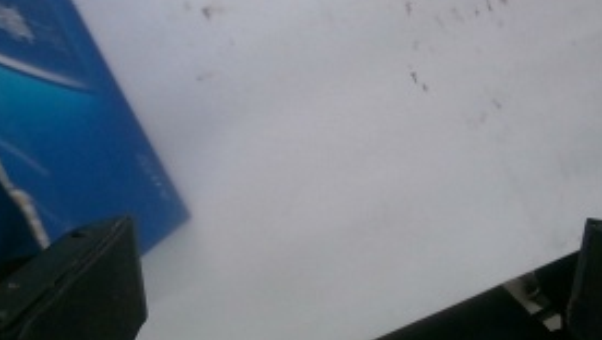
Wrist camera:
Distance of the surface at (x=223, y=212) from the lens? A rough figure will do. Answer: 33 cm.
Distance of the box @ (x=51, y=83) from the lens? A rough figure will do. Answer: 23 cm.
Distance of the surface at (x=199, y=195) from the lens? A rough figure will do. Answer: 33 cm.
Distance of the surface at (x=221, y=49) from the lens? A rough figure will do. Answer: 32 cm.
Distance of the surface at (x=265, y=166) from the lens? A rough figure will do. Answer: 33 cm.
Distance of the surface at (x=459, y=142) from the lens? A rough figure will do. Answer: 33 cm.
